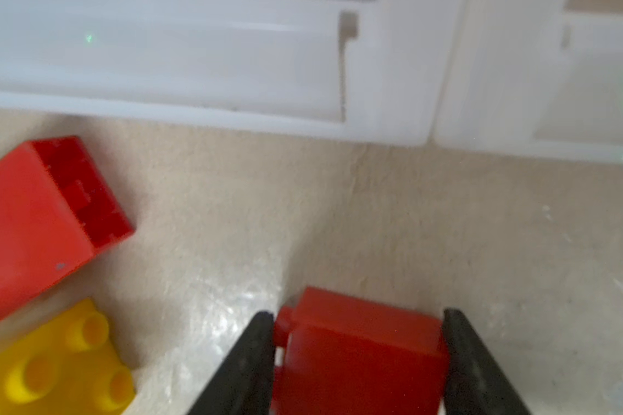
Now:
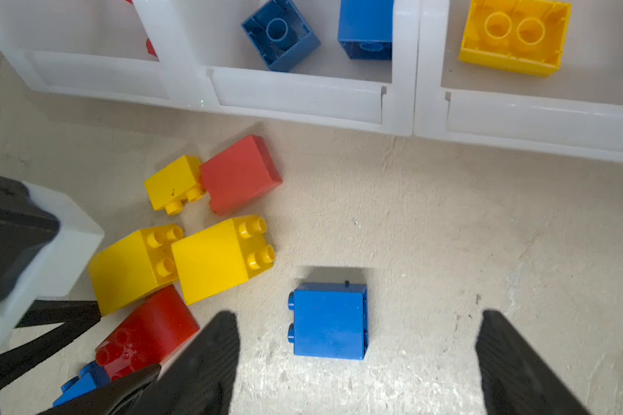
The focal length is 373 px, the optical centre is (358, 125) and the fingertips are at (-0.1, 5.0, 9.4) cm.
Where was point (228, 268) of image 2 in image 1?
out of view
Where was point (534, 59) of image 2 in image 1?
out of view
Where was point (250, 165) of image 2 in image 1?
[35, 211]
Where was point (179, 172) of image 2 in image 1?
out of view
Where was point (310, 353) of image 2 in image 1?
out of view
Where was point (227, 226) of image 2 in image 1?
out of view
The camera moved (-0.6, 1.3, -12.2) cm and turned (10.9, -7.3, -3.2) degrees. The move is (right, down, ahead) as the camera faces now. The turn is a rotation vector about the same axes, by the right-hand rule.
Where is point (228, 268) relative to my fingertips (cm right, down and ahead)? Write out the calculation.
Same point in image 1: out of view, so can't triangulate
Estimated depth ~ 19.5 cm
Right of the camera ~ -6.8 cm
Down from the camera ~ 7.0 cm
From the fingertips = (right, down, depth) - fingertips = (-6.8, 7.0, 19.5) - (-0.1, 5.0, 9.4) = (-6.7, 2.0, 10.1) cm
Between the fingers? no
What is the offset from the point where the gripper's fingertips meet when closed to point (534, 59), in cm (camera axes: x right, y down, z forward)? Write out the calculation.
Same point in image 1: out of view, so can't triangulate
Estimated depth ~ 18.9 cm
Right of the camera = (x - centre x) * depth / focal length = (534 - 358) * 18.9 / 373 = 8.9 cm
Down from the camera = (y - centre y) * depth / focal length = (59 - 125) * 18.9 / 373 = -3.3 cm
From the fingertips = (right, down, depth) - fingertips = (8.9, -3.3, 18.9) - (-0.1, 5.0, 9.4) = (9.0, -8.3, 9.5) cm
Between the fingers? no
